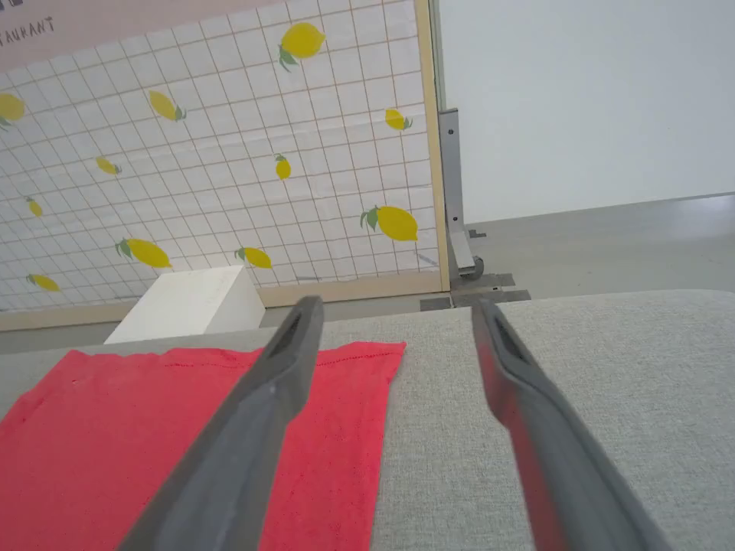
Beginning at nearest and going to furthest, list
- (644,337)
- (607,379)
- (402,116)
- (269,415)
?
(269,415), (607,379), (644,337), (402,116)

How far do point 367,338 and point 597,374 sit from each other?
17.6 centimetres

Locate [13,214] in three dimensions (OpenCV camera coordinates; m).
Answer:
(-0.824, -0.142, 0.880)

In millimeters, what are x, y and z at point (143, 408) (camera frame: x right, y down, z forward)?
(-178, 106, 305)

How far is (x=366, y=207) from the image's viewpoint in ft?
2.591

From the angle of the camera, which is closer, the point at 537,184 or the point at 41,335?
the point at 537,184

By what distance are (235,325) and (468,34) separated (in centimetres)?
78.4

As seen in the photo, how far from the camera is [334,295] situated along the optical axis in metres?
0.945

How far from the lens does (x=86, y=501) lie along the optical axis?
24.2 cm

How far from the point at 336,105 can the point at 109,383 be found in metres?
0.552

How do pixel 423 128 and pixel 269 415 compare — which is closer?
pixel 269 415

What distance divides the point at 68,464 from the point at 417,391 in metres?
0.254

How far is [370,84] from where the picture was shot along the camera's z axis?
0.650 metres

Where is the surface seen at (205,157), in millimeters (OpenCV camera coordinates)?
(-321, -235, 760)

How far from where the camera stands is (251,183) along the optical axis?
30.86 inches

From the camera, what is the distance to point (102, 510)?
0.770 feet

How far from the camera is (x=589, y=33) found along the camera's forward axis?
718mm

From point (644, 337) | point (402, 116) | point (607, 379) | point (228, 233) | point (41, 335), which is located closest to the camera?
point (607, 379)

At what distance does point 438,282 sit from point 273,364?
0.828 meters

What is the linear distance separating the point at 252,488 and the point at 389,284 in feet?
2.781

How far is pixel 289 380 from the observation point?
0.083 m

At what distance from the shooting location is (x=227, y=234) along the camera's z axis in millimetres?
866
